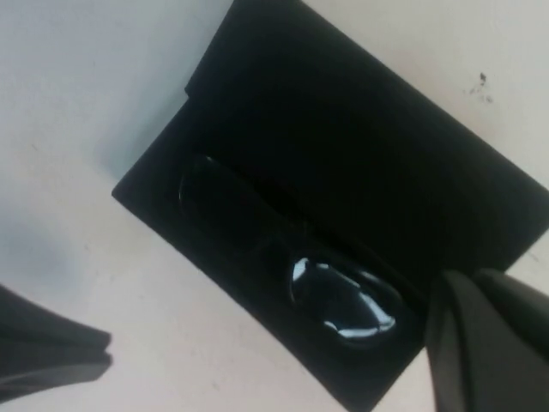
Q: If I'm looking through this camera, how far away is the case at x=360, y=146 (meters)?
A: It's 0.232 meters away.
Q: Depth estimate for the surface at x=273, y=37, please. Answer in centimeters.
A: Roughly 23.8 centimeters from the viewpoint.
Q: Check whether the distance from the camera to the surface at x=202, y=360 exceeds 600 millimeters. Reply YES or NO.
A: NO
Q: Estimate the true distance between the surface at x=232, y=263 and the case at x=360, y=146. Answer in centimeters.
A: It comes to 8.4 centimeters.
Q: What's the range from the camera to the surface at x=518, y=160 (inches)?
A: It's 10.5 inches away.
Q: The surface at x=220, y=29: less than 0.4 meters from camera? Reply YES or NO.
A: YES
